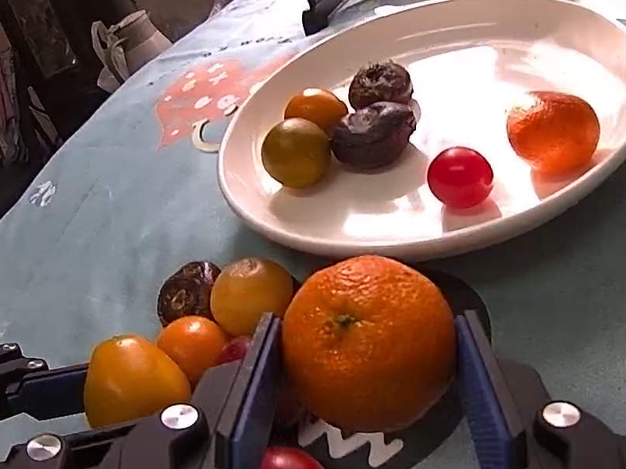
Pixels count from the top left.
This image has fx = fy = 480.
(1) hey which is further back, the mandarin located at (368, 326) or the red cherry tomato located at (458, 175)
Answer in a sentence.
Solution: Between the mandarin located at (368, 326) and the red cherry tomato located at (458, 175), the one lying at greater depth is the red cherry tomato.
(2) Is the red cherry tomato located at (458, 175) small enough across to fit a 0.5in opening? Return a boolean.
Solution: false
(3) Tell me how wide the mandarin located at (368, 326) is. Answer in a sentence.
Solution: The estimated width of the mandarin located at (368, 326) is 1.6in.
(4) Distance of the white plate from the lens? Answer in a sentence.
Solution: In this image, the depth of the white plate is roughly 12.8in.
